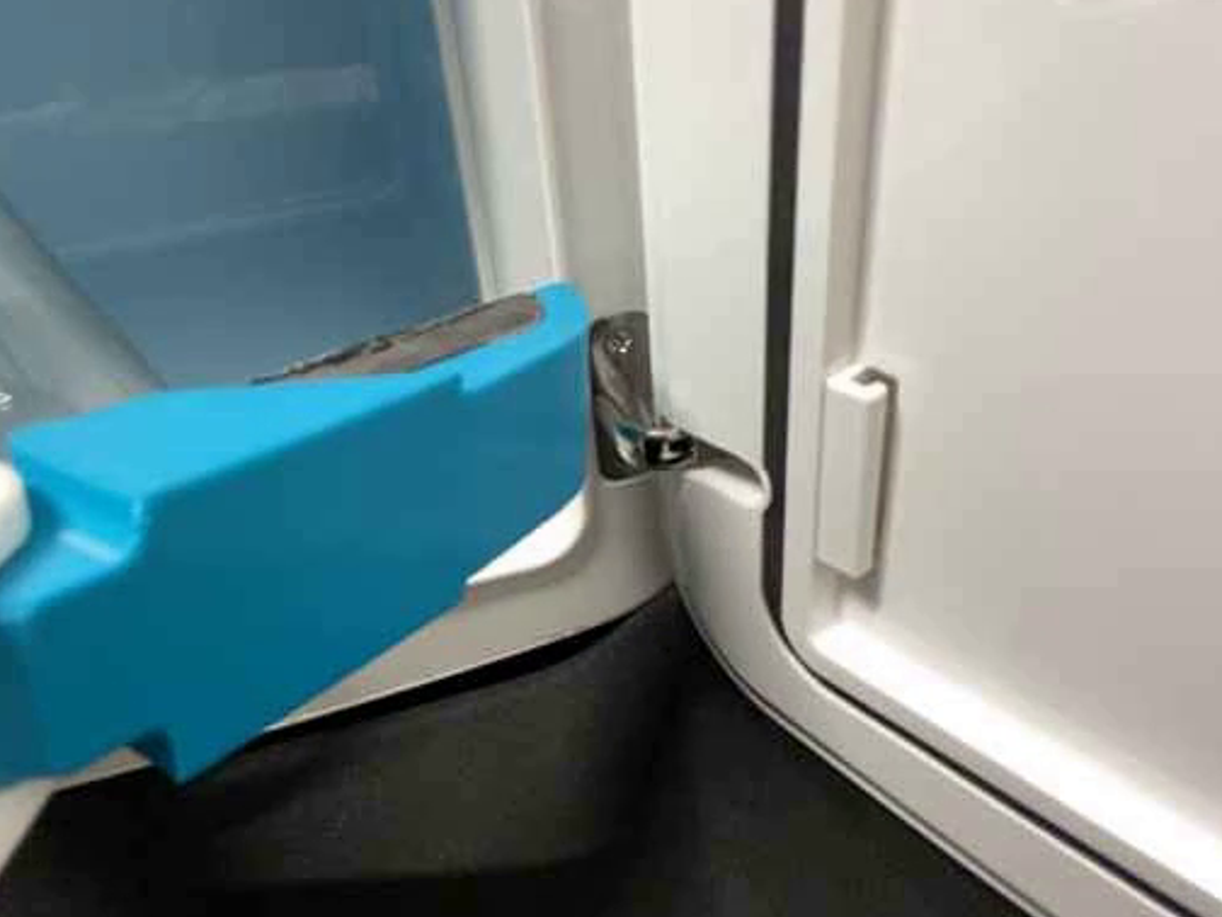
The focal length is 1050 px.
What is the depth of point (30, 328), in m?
0.17
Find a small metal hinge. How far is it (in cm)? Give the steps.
Pixel: (638, 440)
Opposite edges: (620, 313), (652, 470)
Apparent span = √((652 − 620)² + (470 − 313)²) = 160 px
Physical span ≈ 2.8 cm
Depth = focal length × physical span ÷ apparent span = 1050 × 2.8 ÷ 160 = 18.4 cm
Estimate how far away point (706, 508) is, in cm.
18.5
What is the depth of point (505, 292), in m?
0.24
